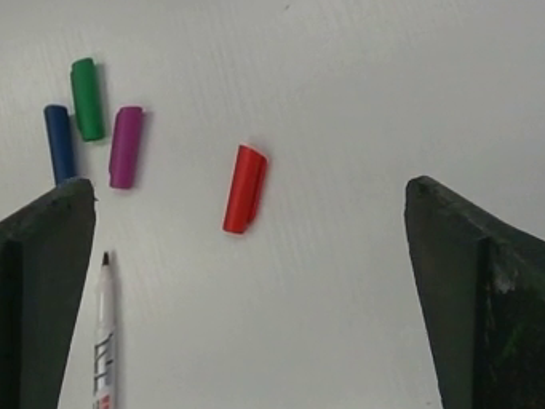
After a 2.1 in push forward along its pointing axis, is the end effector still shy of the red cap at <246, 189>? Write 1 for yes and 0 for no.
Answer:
1
